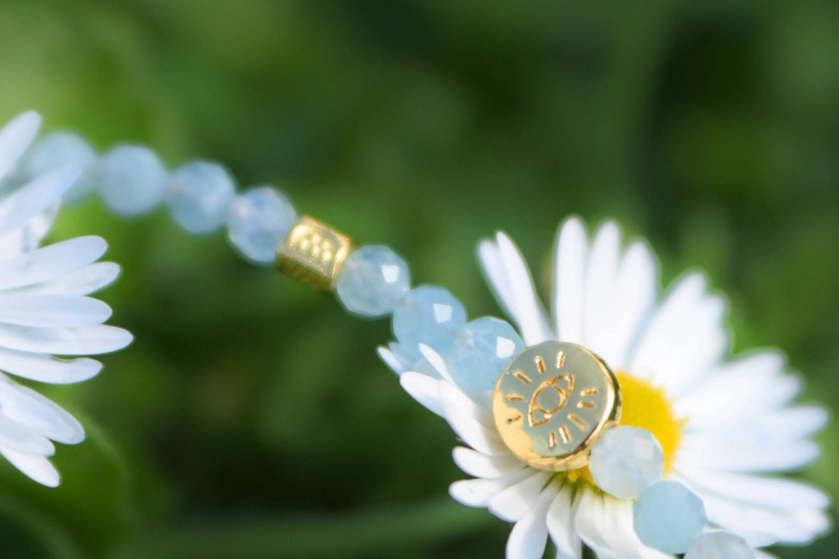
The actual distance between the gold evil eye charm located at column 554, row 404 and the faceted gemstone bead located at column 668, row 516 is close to 0.8 centimeters.
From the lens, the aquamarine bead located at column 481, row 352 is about 9.7 centimeters away.
